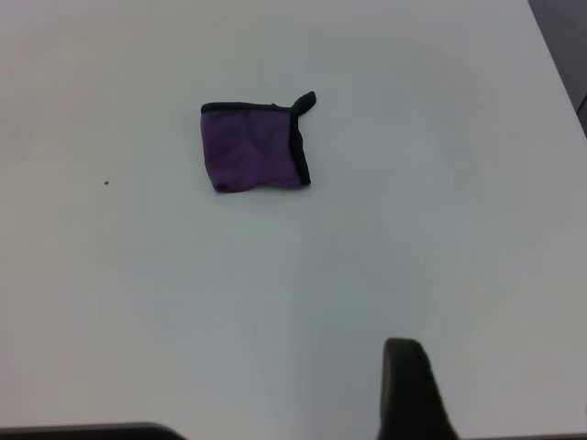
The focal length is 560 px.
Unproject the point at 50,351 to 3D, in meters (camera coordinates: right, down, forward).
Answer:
(-0.207, 0.111, 0.491)

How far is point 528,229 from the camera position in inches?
21.87

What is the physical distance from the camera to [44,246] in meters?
0.55

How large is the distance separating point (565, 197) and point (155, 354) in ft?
1.42

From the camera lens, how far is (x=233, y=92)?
0.66m

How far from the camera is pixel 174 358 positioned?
486 millimetres

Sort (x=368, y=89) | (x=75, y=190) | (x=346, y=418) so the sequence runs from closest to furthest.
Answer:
(x=346, y=418), (x=75, y=190), (x=368, y=89)

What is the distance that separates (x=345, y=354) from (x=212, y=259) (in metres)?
0.15

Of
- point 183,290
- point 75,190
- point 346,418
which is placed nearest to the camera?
point 346,418

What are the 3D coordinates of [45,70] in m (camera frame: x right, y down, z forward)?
(-0.292, -0.186, 0.677)

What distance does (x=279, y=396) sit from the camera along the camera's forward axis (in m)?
0.47

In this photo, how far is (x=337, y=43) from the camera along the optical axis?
0.70 metres

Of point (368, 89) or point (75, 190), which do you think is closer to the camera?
point (75, 190)

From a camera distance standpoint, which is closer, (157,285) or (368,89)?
(157,285)

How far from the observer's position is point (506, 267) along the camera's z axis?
533 mm

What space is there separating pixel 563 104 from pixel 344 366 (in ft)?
1.33

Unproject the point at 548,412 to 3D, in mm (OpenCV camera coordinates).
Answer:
(212, 154, 461)

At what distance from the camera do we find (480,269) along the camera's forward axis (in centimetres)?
53.2

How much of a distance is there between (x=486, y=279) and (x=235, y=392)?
0.25 metres

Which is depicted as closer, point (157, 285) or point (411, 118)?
point (157, 285)

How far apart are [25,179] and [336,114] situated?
1.125 feet

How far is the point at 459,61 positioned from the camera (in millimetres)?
683

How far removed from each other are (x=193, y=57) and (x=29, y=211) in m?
0.27
